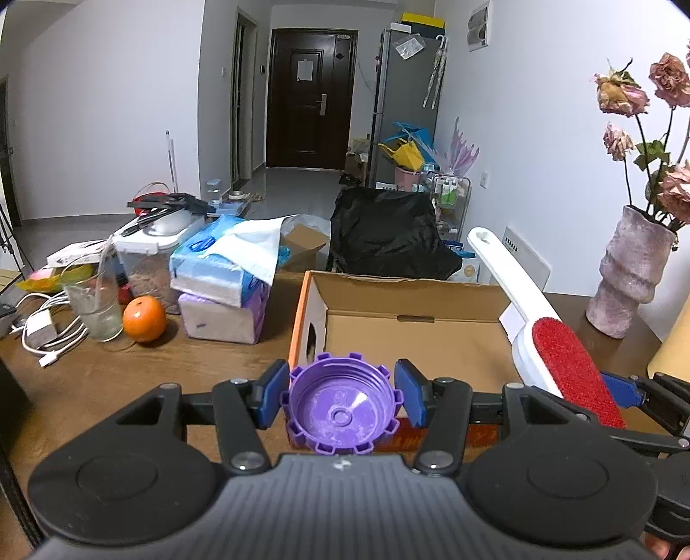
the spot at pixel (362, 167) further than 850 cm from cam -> No
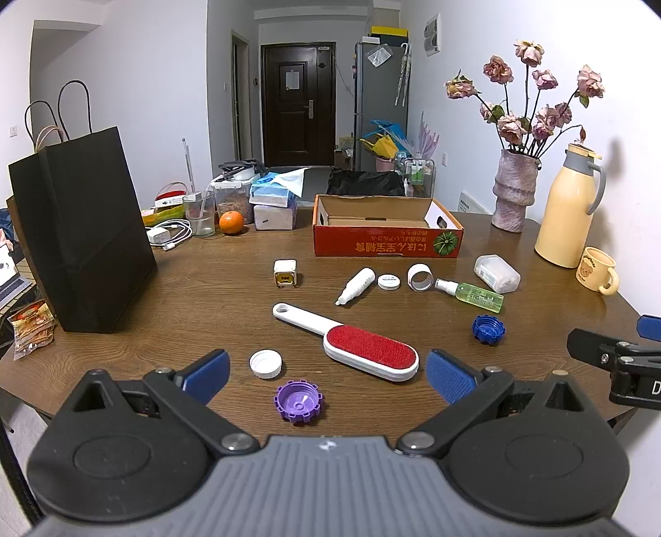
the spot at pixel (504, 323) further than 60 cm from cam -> No
